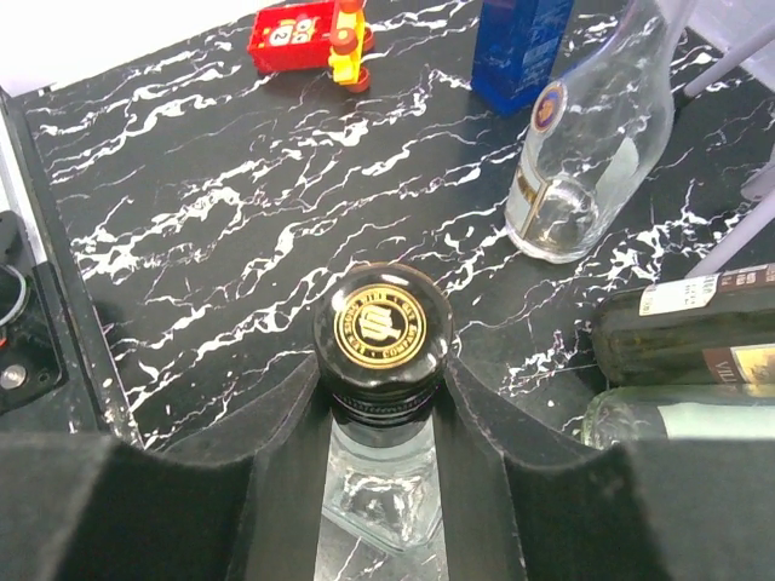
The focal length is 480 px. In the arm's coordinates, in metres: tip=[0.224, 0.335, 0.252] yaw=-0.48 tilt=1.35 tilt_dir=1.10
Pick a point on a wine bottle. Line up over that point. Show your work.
Wine bottle: pixel (382, 329)
Where the gripper would land: (383, 358)
Error right in the image ≈ 0.001 m
Error up in the image ≈ -0.004 m
Image right, in the arm's axes = (cos(yaw), sin(yaw)) = (cos(-0.48), sin(-0.48)) = (0.887, -0.462)
Image up, in the arm's axes = (-sin(yaw), cos(yaw)) = (0.462, 0.887)
Move = error right × image right + error up × image up = 0.001 × (0.887, -0.462) + (-0.004) × (0.462, 0.887) = (-0.001, -0.004) m
Goal = tip + move = (0.224, 0.335) + (-0.001, -0.004) = (0.223, 0.331) m
Distance to move = √((-0.001)² + (-0.004)²) = 0.004 m
Already lined up (within 0.02 m)? 0.004 < 0.02, so yes
